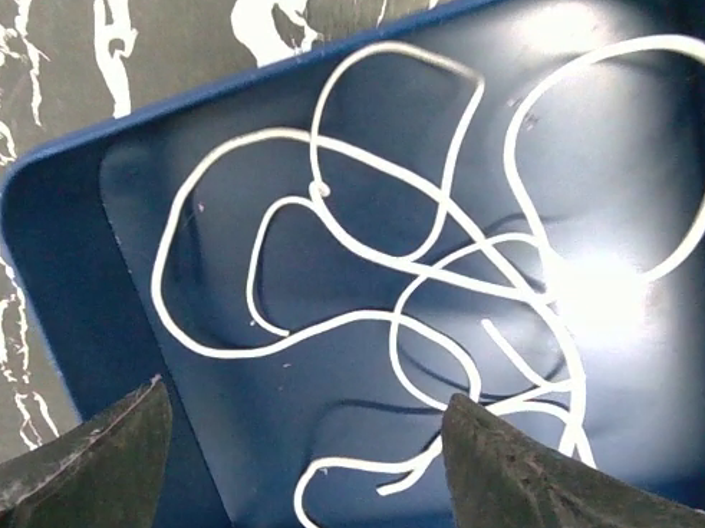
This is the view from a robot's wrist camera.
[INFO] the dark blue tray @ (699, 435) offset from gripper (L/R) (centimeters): right by 13.1
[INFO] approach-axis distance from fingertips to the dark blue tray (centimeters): 1.9
